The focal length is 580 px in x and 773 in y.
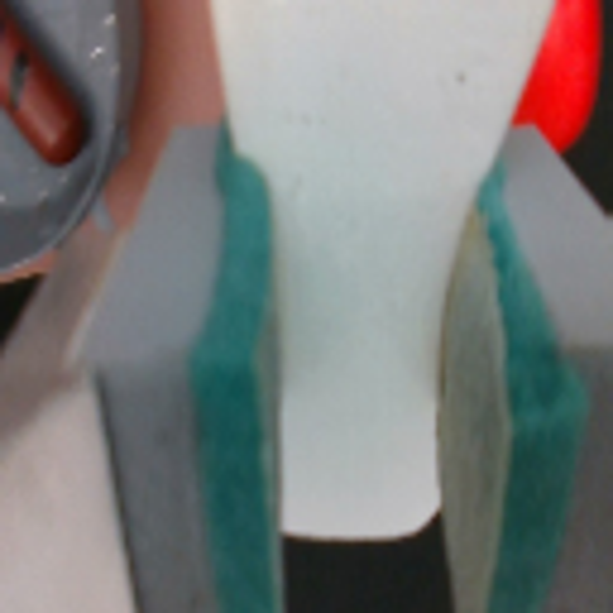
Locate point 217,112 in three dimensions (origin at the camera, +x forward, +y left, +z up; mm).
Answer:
(258, 39, 66)

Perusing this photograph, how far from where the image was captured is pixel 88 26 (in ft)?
0.836

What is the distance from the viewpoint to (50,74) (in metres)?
0.253

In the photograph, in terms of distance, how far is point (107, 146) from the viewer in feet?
0.769

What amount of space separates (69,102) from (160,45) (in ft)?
0.145

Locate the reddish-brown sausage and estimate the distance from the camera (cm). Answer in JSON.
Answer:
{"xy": [35, 98], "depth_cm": 25.0}

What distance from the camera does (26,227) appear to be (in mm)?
266

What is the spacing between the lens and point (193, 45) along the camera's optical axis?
25.1 cm

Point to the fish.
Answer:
(371,98)

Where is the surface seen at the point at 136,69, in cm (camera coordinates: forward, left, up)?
(24.9, 7.2, 7.7)

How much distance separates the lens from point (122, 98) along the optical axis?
23.6cm

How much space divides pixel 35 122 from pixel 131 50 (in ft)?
0.162

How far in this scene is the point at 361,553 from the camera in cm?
33.3

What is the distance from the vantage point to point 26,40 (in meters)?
0.251

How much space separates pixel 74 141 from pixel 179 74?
5.2cm

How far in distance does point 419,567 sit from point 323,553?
5.6cm
